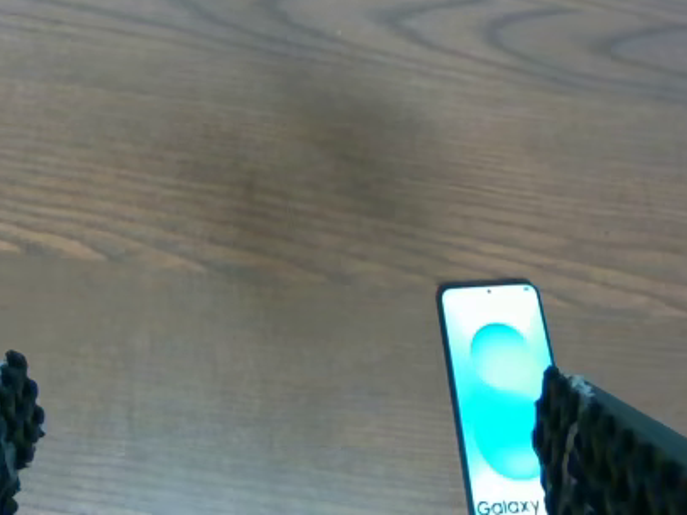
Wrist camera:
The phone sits 33.1 cm from the gripper's fingertips.
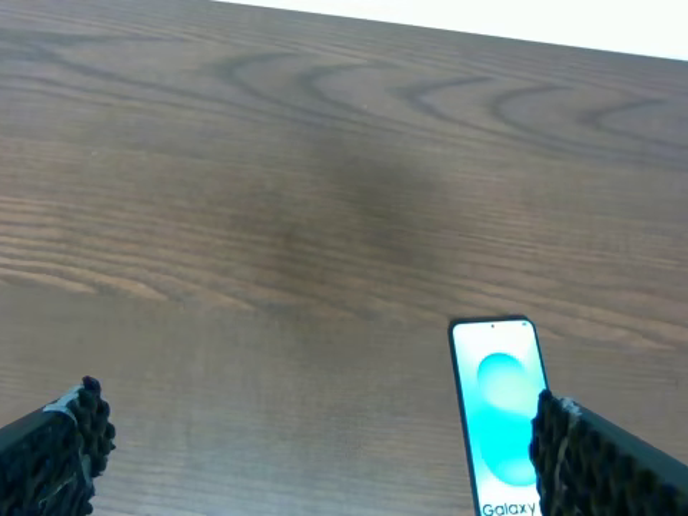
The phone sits 33.1 cm from the gripper's fingertips.
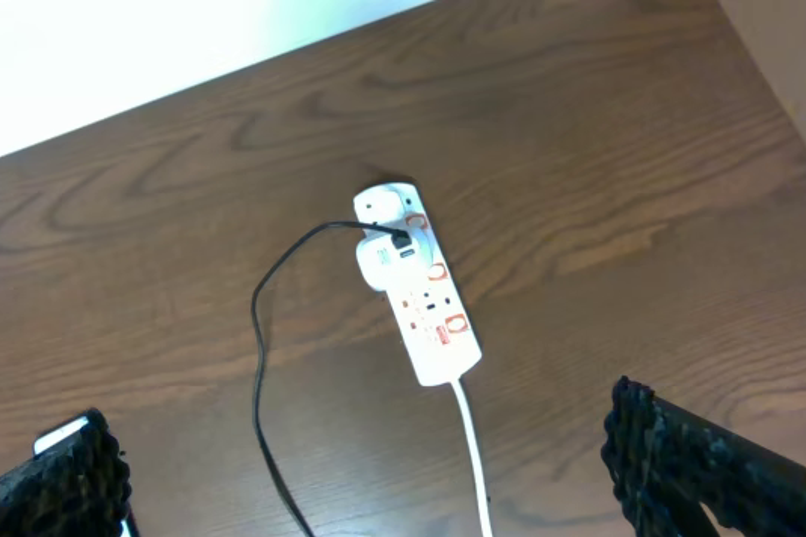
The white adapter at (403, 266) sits 36.3 cm from the gripper's fingertips.
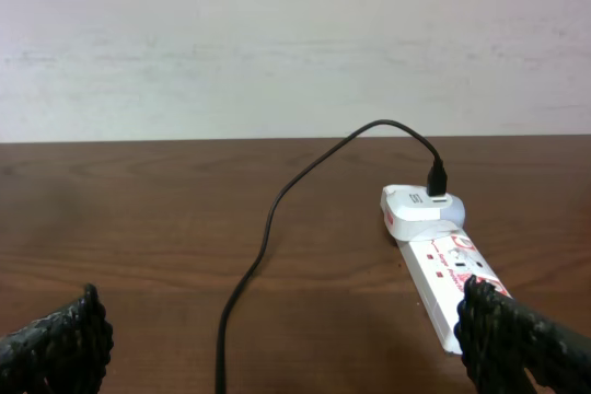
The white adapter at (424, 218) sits 26.4 cm from the gripper's fingertips.
